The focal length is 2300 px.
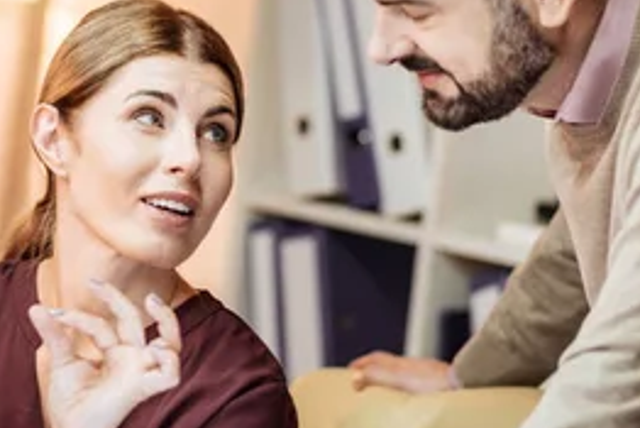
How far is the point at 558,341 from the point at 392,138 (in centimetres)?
96

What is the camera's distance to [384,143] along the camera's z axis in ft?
11.1

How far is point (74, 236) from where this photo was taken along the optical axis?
86.9 inches

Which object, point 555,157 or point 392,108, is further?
point 392,108

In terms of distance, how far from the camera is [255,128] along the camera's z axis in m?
3.58

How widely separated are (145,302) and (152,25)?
275 millimetres

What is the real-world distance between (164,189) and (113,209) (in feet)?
0.18

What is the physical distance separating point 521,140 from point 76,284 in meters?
1.11

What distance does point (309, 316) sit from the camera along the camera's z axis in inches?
139

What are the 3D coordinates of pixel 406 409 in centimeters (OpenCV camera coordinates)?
(9, 20, 233)

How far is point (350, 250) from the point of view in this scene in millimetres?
3533

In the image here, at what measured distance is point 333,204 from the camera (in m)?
3.53

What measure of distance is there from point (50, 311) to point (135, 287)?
0.65ft

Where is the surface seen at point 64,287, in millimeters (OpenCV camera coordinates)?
(-248, 71, 2228)

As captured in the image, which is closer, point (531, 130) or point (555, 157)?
point (555, 157)

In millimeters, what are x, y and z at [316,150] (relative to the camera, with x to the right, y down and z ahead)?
(-6, -96, 3480)

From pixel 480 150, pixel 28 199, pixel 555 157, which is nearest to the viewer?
pixel 555 157

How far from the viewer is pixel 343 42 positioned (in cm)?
339

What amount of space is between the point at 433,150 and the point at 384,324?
0.39 m

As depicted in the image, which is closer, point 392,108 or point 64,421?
point 64,421

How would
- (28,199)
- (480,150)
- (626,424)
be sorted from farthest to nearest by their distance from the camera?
1. (28,199)
2. (480,150)
3. (626,424)

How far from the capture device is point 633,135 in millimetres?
1725

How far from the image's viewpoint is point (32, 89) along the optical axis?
441 centimetres
